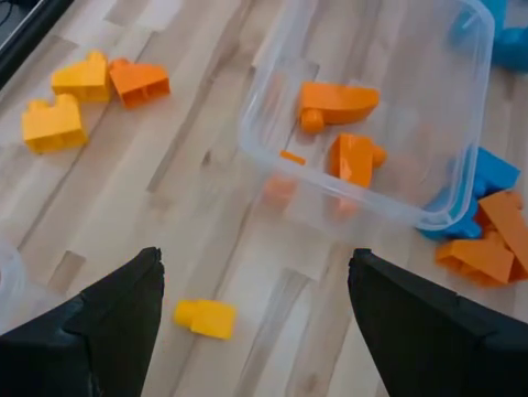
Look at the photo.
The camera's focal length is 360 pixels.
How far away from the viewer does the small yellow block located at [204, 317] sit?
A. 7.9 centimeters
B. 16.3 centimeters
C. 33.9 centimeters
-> C. 33.9 centimeters
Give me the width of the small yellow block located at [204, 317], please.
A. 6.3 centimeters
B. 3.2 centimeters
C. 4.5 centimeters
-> B. 3.2 centimeters
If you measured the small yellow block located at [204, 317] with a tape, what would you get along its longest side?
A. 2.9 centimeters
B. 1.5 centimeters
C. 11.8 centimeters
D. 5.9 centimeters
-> D. 5.9 centimeters
